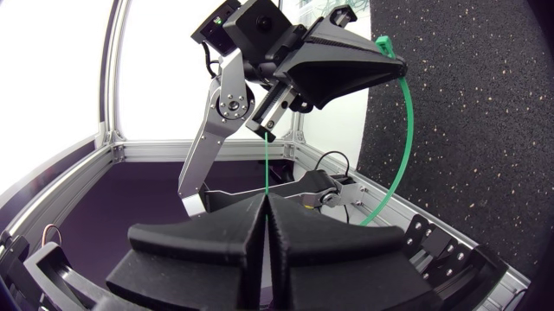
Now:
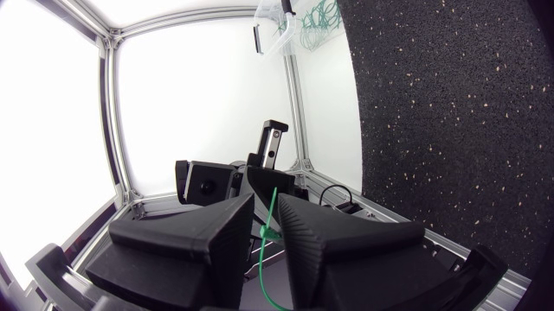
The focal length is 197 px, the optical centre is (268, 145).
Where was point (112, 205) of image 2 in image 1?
[92, 142]
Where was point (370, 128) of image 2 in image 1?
[377, 104]
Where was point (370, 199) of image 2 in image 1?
[364, 175]
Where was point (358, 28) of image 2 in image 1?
[384, 15]
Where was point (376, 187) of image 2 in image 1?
[373, 163]
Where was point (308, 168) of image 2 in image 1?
[300, 140]
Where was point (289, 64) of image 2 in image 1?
hidden
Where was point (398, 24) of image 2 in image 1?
[423, 18]
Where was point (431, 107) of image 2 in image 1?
[441, 92]
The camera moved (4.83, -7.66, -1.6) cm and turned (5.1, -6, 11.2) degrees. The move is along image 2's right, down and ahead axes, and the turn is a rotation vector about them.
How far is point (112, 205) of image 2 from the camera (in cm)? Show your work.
Match in image 1: (92, 142)
Lens distortion: too large to triangulate
Depth by eye ≈ 53.4 cm
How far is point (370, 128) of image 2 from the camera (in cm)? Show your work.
Match in image 1: (377, 104)
Lens distortion: too large to triangulate
Depth by eye ≈ 41.4 cm
